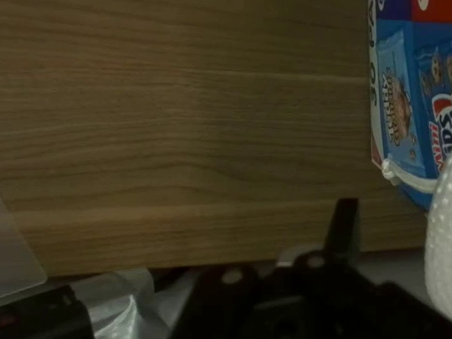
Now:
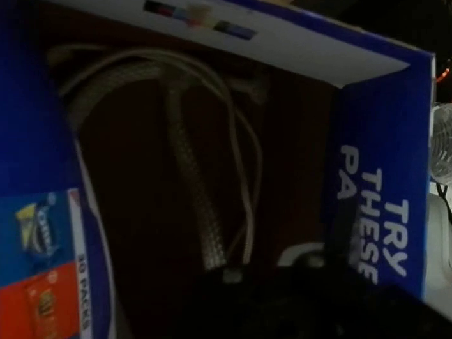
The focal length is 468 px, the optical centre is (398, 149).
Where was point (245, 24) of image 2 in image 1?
out of view
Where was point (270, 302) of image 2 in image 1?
on the gripper
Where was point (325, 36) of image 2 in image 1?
out of view
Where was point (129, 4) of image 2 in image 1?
out of view
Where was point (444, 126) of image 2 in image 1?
out of view
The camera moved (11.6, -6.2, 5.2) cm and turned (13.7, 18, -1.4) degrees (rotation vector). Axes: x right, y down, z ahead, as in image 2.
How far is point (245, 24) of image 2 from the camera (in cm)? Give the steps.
Match in image 1: out of view, so can't triangulate
Depth ≈ 18.1 cm
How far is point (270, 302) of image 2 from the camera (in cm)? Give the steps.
Match in image 1: it moves with the camera, so can't triangulate
Depth ≈ 11.0 cm
